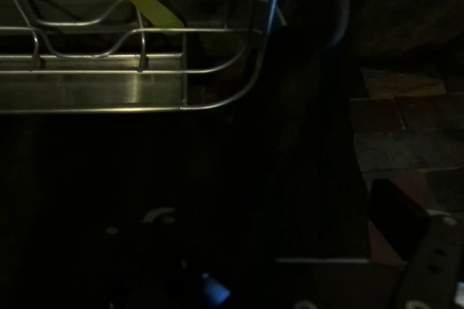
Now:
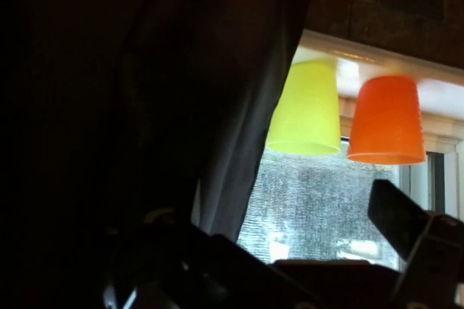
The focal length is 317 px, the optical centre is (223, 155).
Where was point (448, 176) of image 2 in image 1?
out of view
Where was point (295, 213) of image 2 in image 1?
out of view
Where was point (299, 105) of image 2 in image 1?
out of view
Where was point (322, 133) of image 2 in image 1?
out of view
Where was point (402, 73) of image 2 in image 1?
out of view
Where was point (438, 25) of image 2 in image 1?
out of view
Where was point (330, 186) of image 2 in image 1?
out of view
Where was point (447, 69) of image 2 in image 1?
out of view
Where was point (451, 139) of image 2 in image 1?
out of view
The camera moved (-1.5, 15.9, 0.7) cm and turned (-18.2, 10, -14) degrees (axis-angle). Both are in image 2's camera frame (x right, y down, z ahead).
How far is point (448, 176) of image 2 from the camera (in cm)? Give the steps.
Match in image 1: out of view, so can't triangulate
Depth by eye ≈ 46.3 cm
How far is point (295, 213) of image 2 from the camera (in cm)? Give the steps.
Match in image 1: out of view, so can't triangulate
Depth by eye ≈ 46.7 cm
